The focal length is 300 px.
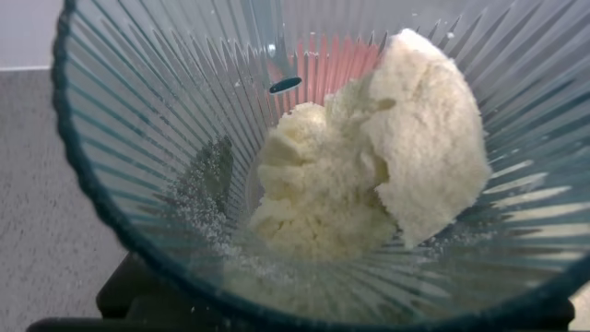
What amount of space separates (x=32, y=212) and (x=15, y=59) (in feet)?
0.791

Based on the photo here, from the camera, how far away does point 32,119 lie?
16.07 inches

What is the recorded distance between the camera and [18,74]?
0.447 metres

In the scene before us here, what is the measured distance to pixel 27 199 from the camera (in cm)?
35.5

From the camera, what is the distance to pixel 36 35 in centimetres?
39.1

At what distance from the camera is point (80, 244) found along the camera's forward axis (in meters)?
0.327

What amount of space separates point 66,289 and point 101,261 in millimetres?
41

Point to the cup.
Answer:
(137, 137)

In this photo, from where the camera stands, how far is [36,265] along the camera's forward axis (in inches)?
12.60

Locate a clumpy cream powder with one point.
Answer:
[369, 175]

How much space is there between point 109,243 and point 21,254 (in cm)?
9.8

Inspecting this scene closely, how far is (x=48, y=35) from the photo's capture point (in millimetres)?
392

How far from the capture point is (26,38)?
39.4 centimetres

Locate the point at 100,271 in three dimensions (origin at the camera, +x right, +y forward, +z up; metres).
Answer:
(-0.200, 0.313, -0.113)

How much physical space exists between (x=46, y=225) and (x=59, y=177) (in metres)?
0.061

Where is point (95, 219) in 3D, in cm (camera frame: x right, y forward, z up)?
(-22.3, 33.9, -6.2)
